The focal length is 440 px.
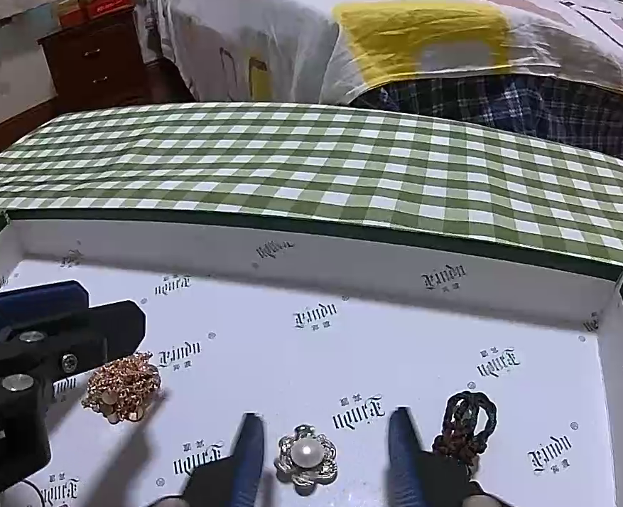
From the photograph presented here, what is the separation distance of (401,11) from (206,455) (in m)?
0.43

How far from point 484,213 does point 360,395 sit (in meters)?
0.15

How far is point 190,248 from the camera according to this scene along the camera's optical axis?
0.20 meters

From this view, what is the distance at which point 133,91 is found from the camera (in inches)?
75.18

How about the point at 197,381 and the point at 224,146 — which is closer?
the point at 197,381

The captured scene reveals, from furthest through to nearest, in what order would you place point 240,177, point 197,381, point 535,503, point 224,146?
point 224,146 > point 240,177 > point 197,381 > point 535,503

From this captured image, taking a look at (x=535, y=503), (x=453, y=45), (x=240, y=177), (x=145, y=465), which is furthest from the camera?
(x=453, y=45)

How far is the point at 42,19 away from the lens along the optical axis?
170.4 centimetres

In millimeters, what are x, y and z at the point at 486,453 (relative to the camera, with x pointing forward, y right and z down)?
(129, 60, 67)

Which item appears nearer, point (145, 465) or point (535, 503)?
point (535, 503)

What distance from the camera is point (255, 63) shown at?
599 millimetres

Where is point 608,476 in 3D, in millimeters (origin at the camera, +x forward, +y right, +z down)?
(114, 107, 75)

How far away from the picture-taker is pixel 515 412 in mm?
140

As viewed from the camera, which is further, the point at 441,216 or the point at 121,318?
the point at 441,216

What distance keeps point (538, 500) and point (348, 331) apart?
9.9 cm

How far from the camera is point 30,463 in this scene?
0.06 meters

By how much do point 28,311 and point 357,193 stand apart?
19.4 cm

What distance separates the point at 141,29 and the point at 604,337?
7.789 feet

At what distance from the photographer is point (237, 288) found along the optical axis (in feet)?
0.65

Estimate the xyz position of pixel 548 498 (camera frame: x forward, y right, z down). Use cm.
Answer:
(11.3, 8.0, 7.9)

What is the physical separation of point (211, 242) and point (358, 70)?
27.0 centimetres

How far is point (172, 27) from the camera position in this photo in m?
1.38

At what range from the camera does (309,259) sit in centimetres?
18.6
